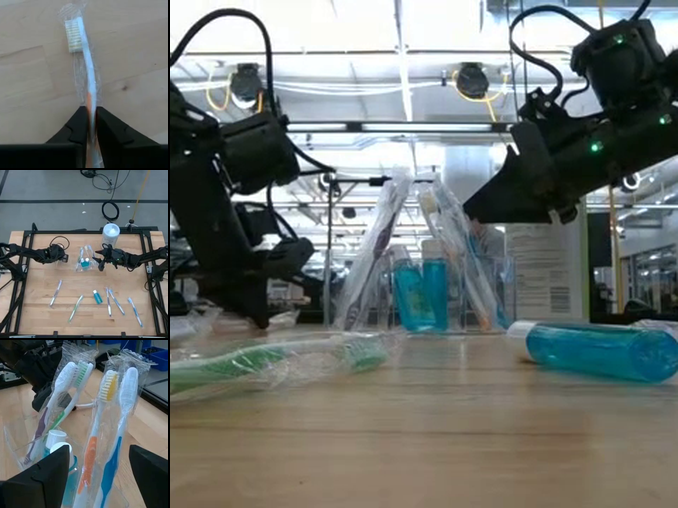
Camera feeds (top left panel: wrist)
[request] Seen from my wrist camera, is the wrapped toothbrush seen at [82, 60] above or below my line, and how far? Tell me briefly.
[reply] The wrapped toothbrush seen at [82, 60] is 36 millimetres up.
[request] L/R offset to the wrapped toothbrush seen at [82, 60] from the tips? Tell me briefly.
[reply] Estimate: 6 millimetres to the left.
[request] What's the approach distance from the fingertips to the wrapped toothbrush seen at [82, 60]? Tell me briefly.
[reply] Around 7 millimetres forward.
